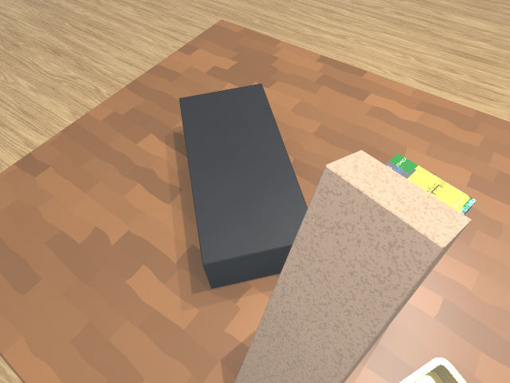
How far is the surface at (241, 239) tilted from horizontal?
about 0 deg
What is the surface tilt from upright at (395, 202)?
about 67 deg
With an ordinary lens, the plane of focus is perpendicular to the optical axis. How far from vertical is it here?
about 53 deg
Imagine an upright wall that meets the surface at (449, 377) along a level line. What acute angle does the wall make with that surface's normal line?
about 89 deg
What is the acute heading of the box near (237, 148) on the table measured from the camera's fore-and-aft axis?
about 8 deg
